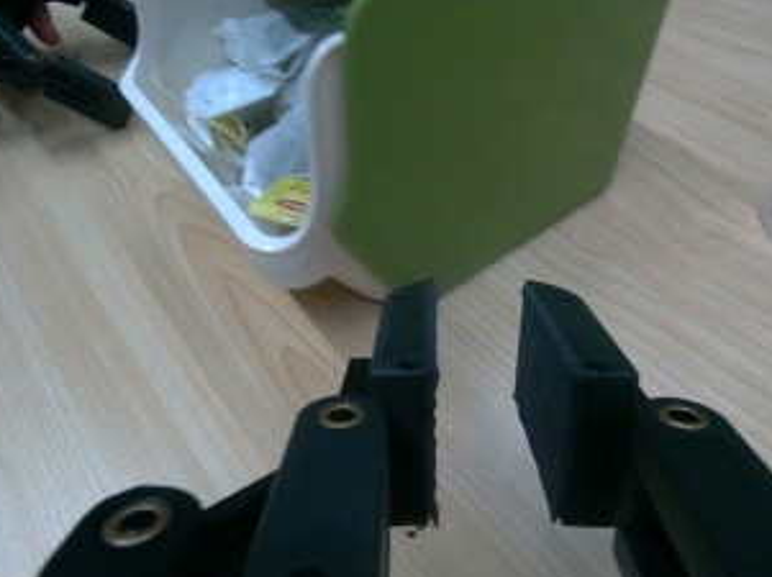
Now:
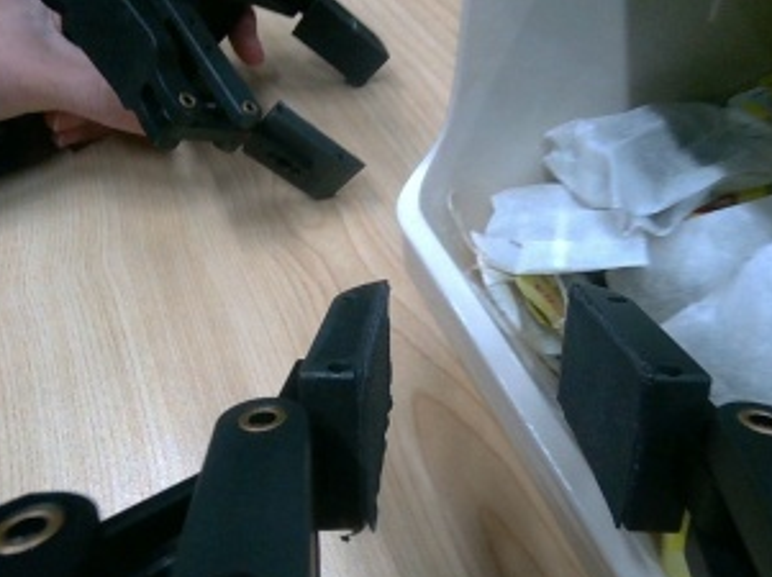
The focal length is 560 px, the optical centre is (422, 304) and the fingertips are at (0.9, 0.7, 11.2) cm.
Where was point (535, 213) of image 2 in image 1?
[216, 81]
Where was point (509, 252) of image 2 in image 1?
[203, 106]
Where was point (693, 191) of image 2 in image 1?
[297, 47]
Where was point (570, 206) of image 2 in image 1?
[238, 74]
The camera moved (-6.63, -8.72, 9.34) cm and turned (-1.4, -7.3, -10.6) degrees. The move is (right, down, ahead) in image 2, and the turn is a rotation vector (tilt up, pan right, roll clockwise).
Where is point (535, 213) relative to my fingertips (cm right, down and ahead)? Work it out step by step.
In image 1: (216, 81)
Lens distortion: small
With the camera's turn undone = (216, 81) rotated by (1.4, 7.3, 10.6) degrees = (336, 46)
Disparity in x = 336 − 535 = -199 px
Pixels from centre = 336 − 422 = -86 px
Depth = (focal length × move right − pixels from centre × move ahead) / disparity = (560 × (-6.63) − (-86) × 9.34) / (-199) = (-3712.8 − (-803.24)) / (-199) = -2909.56 / (-199) = 14.6 cm
Right of the camera = (x − centre x) × depth / focal length = (535 − 422) × 14.6 / 560 = 2.9 cm
Down from the camera = (y − centre y) × depth / focal length = (213 − 304) × 14.6 / 560 = -2.4 cm
Offset = (right, down, depth) − fingertips = (2.9, -2.4, 14.6) − (0.9, 0.7, 11.2) = (2.0, -3.1, 3.4) cm
Between the fingers? no
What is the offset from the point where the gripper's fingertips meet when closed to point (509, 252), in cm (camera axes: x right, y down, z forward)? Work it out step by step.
In image 1: (203, 106)
Lens distortion: small
With the camera's turn undone = (203, 106) rotated by (1.4, 7.3, 10.6) degrees = (319, 68)
Disparity in x = 319 − 509 = -190 px
Pixels from centre = 319 − 422 = -103 px
Depth = (focal length × move right − pixels from centre × move ahead) / disparity = (560 × (-6.63) − (-103) × 9.34) / (-190) = (-3712.8 − (-962.02)) / (-190) = -2750.78 / (-190) = 14.5 cm
Right of the camera = (x − centre x) × depth / focal length = (509 − 422) × 14.5 / 560 = 2.3 cm
Down from the camera = (y − centre y) × depth / focal length = (252 − 304) × 14.5 / 560 = -1.3 cm
Offset = (right, down, depth) − fingertips = (2.3, -1.3, 14.5) − (0.9, 0.7, 11.2) = (1.4, -2.0, 3.3) cm
Between the fingers? no
